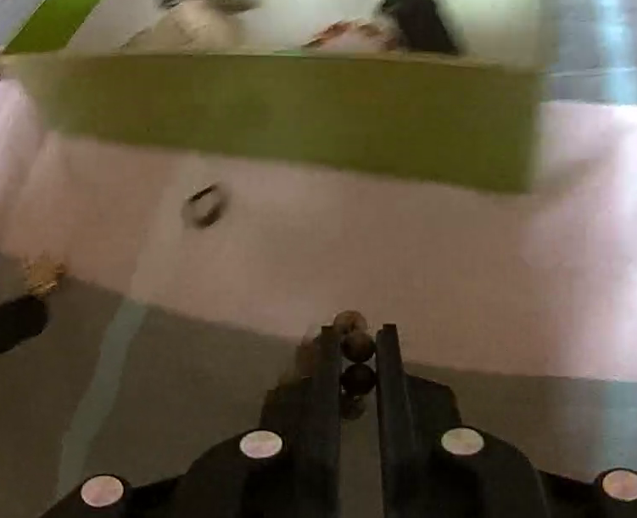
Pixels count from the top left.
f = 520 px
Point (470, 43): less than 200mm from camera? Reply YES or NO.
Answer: NO
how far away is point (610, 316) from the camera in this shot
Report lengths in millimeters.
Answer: 174mm
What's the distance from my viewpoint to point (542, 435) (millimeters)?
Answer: 164mm
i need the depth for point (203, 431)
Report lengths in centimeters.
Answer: 19.5cm
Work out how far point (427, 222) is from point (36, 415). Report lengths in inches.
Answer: 8.0in
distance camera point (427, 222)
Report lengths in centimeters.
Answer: 21.0cm
